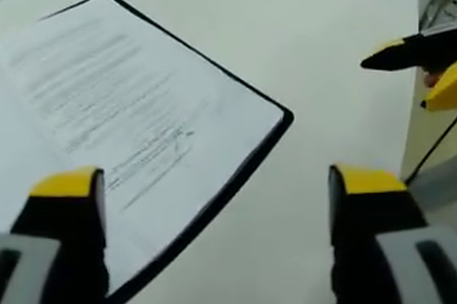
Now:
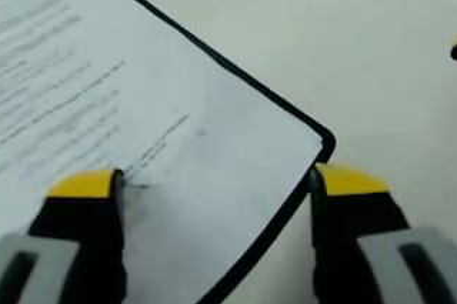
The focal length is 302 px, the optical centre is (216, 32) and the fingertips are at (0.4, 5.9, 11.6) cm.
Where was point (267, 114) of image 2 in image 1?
[251, 103]
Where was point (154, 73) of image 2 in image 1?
[189, 80]
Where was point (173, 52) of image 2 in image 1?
[198, 68]
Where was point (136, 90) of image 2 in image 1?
[180, 89]
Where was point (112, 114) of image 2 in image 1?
[169, 101]
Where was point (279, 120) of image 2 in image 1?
[258, 105]
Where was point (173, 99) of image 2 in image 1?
[200, 94]
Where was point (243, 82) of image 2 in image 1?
[240, 84]
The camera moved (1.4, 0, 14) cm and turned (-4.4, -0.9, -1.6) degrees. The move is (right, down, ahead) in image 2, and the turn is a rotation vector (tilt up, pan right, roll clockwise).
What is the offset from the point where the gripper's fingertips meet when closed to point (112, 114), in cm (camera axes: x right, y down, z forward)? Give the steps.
In image 1: (169, 101)
Lens distortion: too large to triangulate
Depth by eye ≈ 14.5 cm
Right of the camera ≈ -5.4 cm
Down from the camera ≈ 4.2 cm
Offset = (right, down, depth) − fingertips = (-5.4, 4.2, 14.5) − (0.4, 5.9, 11.6) = (-5.8, -1.7, 2.9) cm
Between the fingers? no
